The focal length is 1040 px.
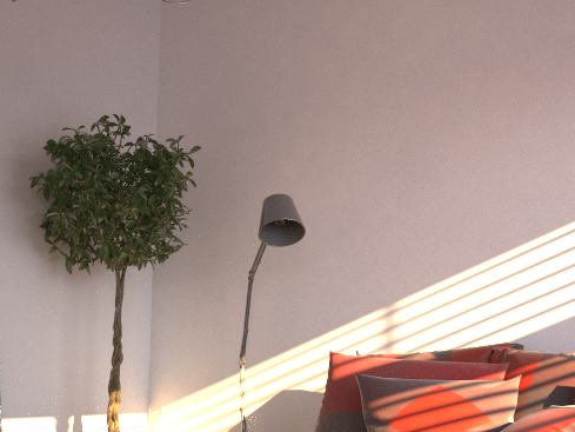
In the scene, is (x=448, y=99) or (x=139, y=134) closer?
(x=448, y=99)

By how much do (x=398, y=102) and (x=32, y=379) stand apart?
213 cm

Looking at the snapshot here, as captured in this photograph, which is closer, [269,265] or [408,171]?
[408,171]

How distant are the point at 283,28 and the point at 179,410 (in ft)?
6.49

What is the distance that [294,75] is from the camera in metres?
5.16

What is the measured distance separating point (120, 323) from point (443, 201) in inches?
62.9

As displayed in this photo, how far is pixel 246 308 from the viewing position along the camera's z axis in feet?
15.9

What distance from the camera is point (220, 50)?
5.49 meters

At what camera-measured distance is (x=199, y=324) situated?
17.6 feet

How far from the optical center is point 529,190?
430 centimetres

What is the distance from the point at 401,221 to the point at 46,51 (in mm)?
1880

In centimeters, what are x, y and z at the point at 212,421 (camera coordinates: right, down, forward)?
(-38, 104, 523)

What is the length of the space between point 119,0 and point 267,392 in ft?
6.98

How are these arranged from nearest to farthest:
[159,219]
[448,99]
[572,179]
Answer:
[572,179]
[448,99]
[159,219]

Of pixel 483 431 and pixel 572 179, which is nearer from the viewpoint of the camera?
pixel 483 431

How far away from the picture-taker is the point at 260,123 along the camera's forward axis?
5.26 meters

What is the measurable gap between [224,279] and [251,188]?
0.47 m

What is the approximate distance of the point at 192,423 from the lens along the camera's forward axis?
5312 millimetres

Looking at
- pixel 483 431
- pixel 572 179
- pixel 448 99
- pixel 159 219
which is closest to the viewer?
pixel 483 431

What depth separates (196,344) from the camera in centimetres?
535

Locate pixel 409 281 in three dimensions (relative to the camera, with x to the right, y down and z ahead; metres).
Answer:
(0.54, 0.29, 4.60)

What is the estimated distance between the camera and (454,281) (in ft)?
14.6

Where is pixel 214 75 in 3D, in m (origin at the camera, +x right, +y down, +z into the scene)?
(-0.36, -0.70, 5.49)
